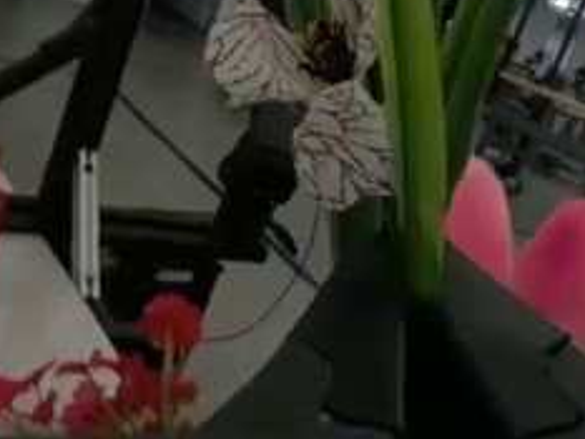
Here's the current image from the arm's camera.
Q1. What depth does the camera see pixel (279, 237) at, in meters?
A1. 1.095

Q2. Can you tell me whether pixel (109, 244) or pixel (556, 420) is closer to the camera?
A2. pixel (556, 420)

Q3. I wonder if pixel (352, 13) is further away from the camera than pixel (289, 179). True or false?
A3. False

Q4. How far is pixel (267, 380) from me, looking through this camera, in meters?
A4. 0.068

